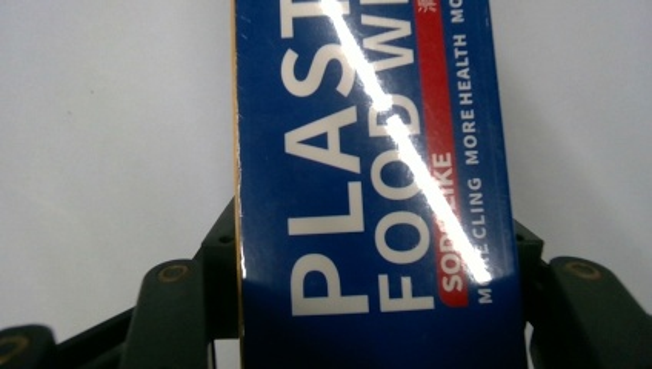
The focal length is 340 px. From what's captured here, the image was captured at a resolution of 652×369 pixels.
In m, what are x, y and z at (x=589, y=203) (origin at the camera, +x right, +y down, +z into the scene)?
(0.104, 0.008, 0.131)

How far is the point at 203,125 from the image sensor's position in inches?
5.58

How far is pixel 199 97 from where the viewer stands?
0.143 m

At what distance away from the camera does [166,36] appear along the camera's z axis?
14.7 centimetres

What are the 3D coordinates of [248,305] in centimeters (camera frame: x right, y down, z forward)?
(-1.6, 2.4, 6.8)

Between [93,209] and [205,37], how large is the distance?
8.8 centimetres

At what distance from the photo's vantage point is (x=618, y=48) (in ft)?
0.446

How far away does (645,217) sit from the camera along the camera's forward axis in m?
0.129

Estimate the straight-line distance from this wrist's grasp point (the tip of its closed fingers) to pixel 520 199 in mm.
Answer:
72

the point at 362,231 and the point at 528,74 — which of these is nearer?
the point at 362,231

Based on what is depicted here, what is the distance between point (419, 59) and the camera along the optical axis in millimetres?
73

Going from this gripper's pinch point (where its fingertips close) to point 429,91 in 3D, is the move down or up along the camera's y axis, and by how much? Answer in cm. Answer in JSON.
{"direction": "up", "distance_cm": 2.7}

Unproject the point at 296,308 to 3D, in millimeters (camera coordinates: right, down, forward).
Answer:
(-6, 25, 67)

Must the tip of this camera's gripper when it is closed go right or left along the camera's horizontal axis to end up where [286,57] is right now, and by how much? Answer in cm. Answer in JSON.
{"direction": "left", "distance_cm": 1.7}

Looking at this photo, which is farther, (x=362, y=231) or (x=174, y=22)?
(x=174, y=22)

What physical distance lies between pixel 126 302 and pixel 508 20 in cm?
19.7

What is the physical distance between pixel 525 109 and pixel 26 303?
22.0 cm

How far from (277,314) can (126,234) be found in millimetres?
103

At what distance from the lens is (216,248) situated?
0.239 ft

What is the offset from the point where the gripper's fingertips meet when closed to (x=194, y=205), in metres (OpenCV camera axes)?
(-0.063, 0.002, 0.026)

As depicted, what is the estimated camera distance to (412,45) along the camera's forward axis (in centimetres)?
7.3

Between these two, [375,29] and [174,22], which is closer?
[375,29]

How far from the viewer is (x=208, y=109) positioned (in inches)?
5.61

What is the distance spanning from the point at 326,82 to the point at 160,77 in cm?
10.5

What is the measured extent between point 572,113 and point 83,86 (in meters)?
0.208
